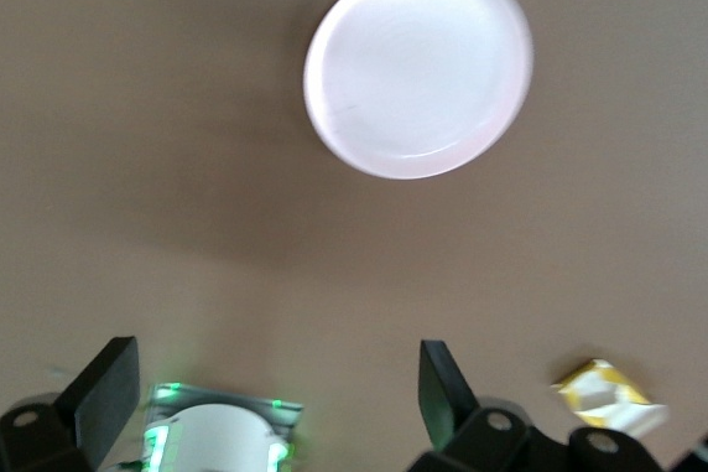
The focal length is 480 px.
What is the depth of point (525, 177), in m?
0.466
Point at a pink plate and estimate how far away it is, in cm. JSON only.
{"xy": [417, 71], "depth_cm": 41.1}
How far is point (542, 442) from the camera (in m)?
0.105
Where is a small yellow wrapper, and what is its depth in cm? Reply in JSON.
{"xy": [610, 399], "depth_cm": 59.7}
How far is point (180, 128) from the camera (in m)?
0.435
